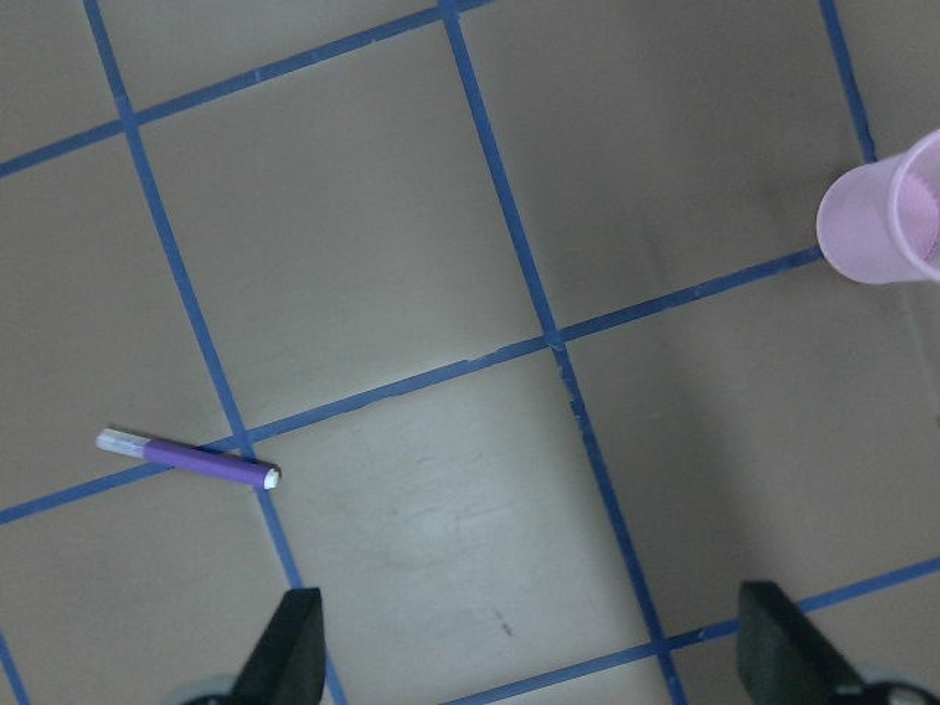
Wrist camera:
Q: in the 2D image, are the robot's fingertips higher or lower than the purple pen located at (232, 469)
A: Lower.
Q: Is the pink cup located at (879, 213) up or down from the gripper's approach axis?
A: Up.
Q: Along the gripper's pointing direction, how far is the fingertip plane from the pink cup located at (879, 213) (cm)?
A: 24.6 centimetres.
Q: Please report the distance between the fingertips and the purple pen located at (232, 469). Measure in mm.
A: 381 millimetres.
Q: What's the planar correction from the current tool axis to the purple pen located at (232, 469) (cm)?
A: Left 18.7 centimetres and down 6.0 centimetres.
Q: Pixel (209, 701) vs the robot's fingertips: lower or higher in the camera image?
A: Lower.
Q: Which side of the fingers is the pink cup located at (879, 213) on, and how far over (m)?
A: Right 0.223 metres.
